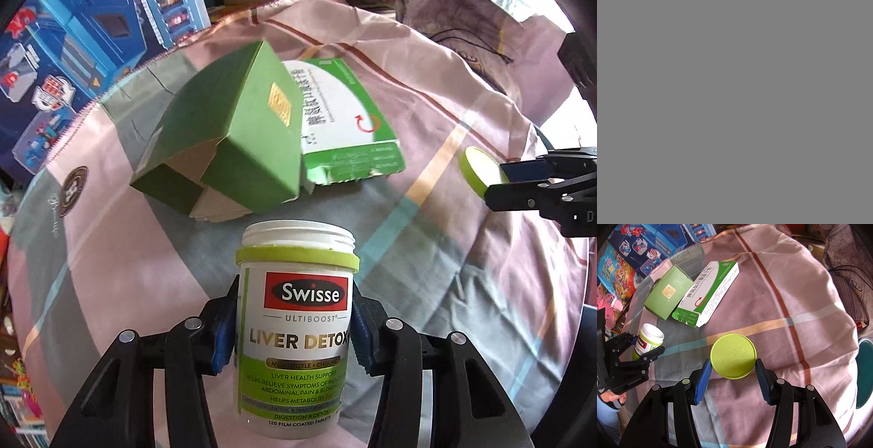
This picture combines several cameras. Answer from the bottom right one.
For the log: distance between the green-and-white medicine box at pixel (709, 293) and the plain green carton at pixel (668, 292), in inches?
=> 3.2
How far does the green-and-white medicine box at pixel (709, 293) lie from the point of view of this shot, in inches?
=> 6.7
What is the distance between the camera and the plain green carton at pixel (668, 292), in inches?
=> 6.4
What depth would a depth sensor at the camera report for pixel (709, 328), in inches?
=> 7.3
Quick one: how much further out is pixel (724, 259) than pixel (678, 306), in inches?
=> 2.3
